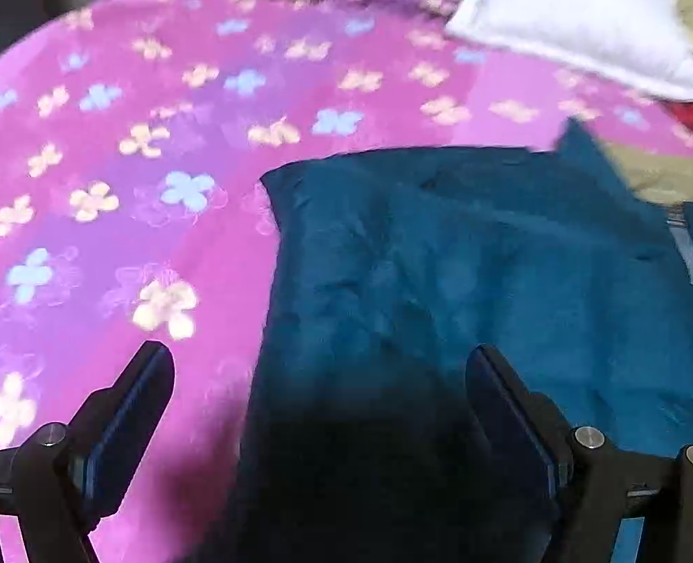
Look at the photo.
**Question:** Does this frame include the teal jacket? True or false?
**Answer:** true

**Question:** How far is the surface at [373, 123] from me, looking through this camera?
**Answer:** 31.9 centimeters

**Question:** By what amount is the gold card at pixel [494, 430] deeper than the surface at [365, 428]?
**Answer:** not visible

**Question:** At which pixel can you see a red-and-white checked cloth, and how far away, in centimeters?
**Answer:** no red-and-white checked cloth in this image

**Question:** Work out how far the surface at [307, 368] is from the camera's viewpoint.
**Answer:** 15.3 centimeters

